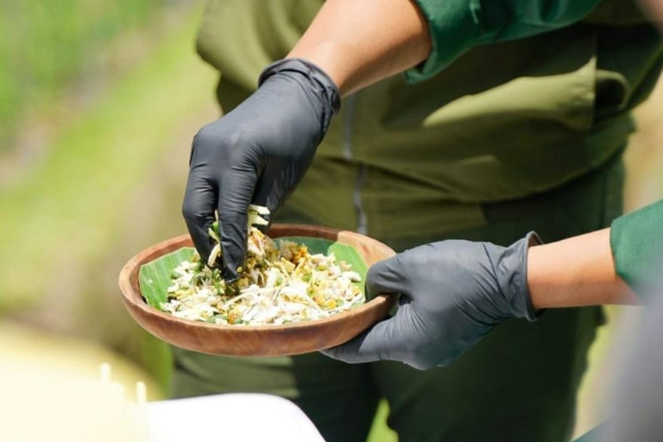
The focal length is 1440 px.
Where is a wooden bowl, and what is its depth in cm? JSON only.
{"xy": [256, 333], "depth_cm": 119.5}
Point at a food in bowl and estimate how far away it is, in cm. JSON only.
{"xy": [264, 283], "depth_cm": 133.8}
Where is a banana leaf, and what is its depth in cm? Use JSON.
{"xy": [170, 261], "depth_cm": 136.8}
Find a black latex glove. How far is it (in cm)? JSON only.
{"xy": [442, 301], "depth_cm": 127.9}
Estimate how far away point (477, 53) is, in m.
1.486
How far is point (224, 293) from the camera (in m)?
1.326
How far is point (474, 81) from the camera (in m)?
1.484
